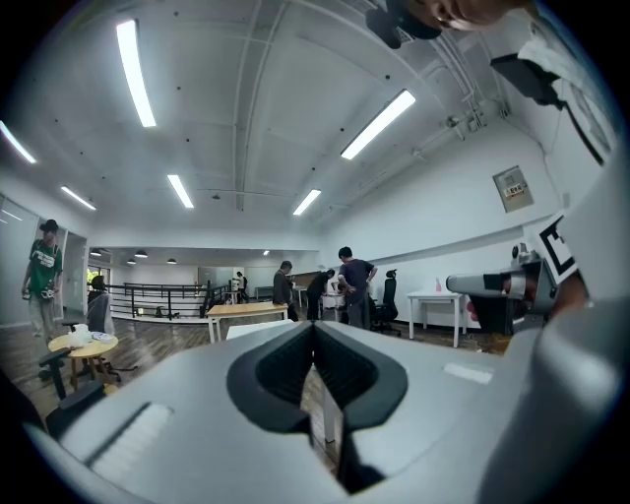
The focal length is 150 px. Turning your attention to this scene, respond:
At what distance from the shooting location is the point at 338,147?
6.942 ft

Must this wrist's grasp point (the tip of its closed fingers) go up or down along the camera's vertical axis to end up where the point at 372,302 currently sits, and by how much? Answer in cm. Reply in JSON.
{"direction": "down", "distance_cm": 80.3}

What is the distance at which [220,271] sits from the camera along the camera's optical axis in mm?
4696

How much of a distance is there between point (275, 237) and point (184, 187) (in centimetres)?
261.9

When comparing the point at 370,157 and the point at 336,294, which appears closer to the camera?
the point at 370,157

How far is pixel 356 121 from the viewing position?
1.654 m

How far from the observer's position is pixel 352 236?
3588mm

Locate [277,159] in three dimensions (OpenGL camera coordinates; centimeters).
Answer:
(-59.8, 166.7, -241.2)

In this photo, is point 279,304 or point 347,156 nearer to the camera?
point 347,156

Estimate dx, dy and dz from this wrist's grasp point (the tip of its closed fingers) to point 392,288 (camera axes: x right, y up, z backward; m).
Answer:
(1.309, -0.549, -2.050)

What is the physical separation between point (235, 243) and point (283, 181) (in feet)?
6.709

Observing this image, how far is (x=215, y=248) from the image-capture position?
11.424 ft

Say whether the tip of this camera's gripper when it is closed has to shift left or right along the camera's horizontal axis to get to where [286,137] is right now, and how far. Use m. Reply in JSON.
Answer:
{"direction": "left", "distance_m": 0.366}

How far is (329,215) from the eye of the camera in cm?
443.4

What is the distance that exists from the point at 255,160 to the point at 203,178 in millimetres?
1369

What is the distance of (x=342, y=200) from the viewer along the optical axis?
360.3 centimetres

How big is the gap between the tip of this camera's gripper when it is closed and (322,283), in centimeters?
314.7

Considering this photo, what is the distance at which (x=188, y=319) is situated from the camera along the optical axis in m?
2.869

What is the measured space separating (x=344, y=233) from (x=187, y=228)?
13.629ft

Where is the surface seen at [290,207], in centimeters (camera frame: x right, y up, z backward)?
(-54.6, 126.1, -409.5)

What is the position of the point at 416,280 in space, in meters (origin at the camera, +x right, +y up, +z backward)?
(1.844, -0.496, -2.213)

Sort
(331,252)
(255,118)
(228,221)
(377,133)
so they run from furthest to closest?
(331,252) > (228,221) > (255,118) > (377,133)

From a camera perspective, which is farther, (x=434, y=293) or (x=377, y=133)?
(x=434, y=293)

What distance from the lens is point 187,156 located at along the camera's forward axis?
6.414 ft

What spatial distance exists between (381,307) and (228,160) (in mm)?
3725

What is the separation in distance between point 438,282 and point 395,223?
1285mm

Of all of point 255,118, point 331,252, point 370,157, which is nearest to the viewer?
point 255,118
